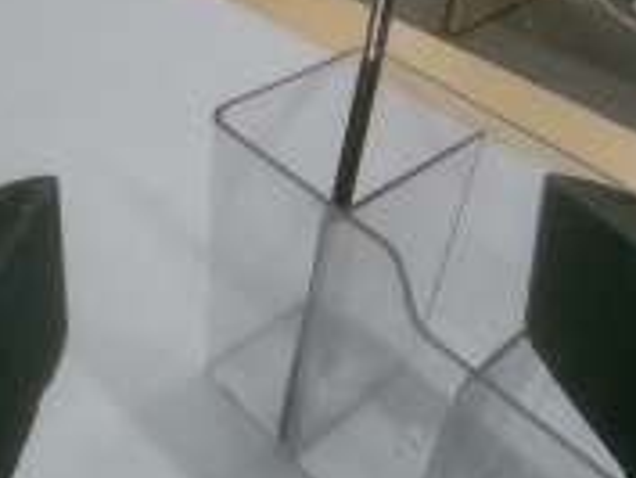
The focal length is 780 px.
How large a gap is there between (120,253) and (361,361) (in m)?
0.137

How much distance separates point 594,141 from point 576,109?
3.1 centimetres

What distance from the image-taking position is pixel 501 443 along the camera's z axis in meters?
0.164

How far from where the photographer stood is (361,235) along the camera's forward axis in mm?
168

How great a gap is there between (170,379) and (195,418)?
0.017 m

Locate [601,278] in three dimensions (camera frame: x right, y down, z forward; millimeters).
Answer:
(31, 4, 90)

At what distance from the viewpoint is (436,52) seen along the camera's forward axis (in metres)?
0.477

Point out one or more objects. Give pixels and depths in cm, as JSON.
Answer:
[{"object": "organizer", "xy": [404, 339], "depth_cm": 17.2}]

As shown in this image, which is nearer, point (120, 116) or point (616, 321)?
point (616, 321)

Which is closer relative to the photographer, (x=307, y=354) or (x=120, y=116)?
(x=307, y=354)

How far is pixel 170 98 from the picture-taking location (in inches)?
14.66

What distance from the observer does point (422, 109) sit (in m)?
0.218

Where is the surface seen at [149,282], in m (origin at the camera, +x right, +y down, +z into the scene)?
(-0.063, 0.016, 0.285)

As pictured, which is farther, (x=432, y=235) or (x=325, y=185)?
(x=325, y=185)

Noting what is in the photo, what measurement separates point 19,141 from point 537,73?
5.187ft

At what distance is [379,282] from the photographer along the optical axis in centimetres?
17.1

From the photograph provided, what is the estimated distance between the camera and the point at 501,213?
214 mm

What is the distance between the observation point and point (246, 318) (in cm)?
22.3
